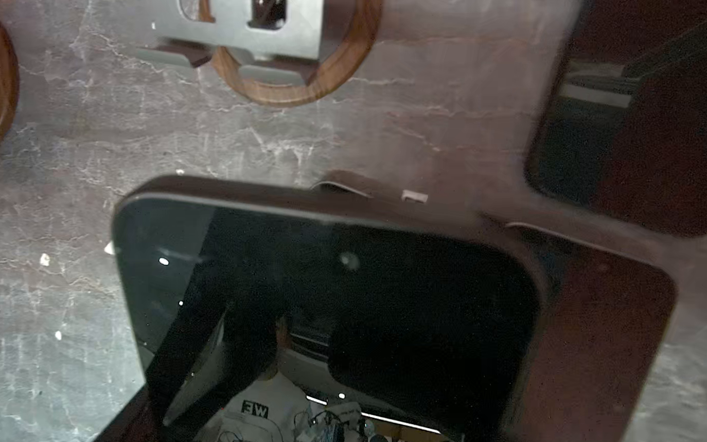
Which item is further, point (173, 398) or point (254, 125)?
point (254, 125)

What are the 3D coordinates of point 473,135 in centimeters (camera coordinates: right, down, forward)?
(5.4, -3.8, 17.1)

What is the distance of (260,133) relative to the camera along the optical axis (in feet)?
0.573

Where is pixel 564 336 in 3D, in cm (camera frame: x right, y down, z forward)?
(8.6, 4.5, 16.7)

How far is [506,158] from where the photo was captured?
0.172m

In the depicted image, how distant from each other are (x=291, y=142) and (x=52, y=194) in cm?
15.1

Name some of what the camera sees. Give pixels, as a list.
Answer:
- dark phone (330,314)

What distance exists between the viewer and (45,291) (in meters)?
0.186

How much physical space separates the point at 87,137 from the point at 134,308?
17.3cm

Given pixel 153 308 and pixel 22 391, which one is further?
pixel 22 391

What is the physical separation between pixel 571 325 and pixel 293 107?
0.154 meters

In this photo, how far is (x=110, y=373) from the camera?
0.614ft

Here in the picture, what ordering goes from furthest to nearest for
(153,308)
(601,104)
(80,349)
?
(80,349)
(601,104)
(153,308)

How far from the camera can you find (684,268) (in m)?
0.172

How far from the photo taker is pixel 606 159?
0.165m

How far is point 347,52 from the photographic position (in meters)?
0.164

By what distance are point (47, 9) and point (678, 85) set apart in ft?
1.052

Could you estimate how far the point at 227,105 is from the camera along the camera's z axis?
17.4 centimetres
